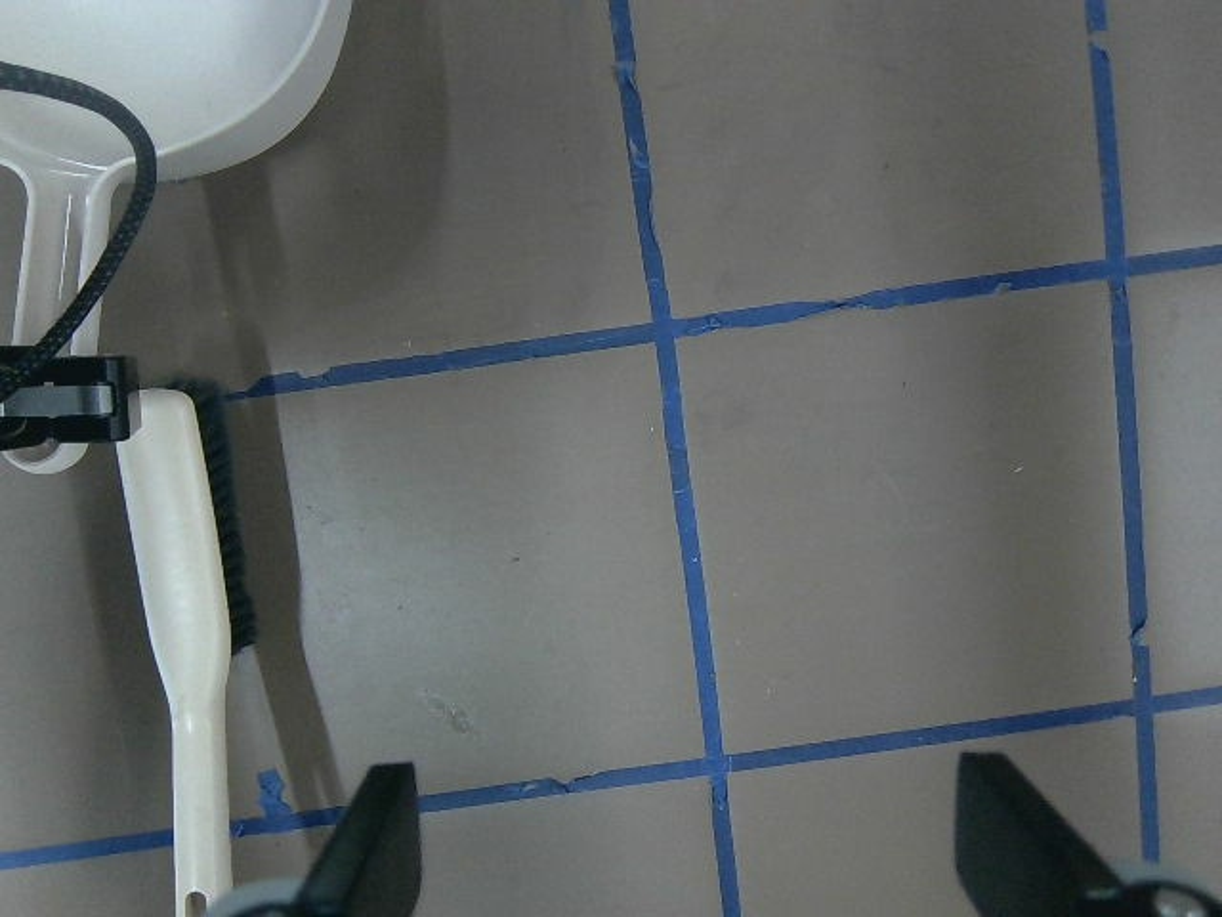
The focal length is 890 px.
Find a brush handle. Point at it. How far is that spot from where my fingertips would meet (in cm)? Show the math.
Where the fingertips would meet: pixel (680, 778), depth ≈ 16.0 cm
Brush handle: pixel (167, 495), depth ≈ 41.7 cm
Ahead = object depth − fingertip depth = 41.7 − 16.0 = 25.7 cm
Right of the fingertips ≈ -22.2 cm
Down from the fingertips ≈ -4.0 cm
Straight-line distance = √(ahead² + right² + down²) = √(25.7² + (-22.2)² + (-4.0)²) = 34.2 cm
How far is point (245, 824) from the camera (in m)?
0.491
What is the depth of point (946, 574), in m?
0.478
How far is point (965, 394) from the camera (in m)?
0.466
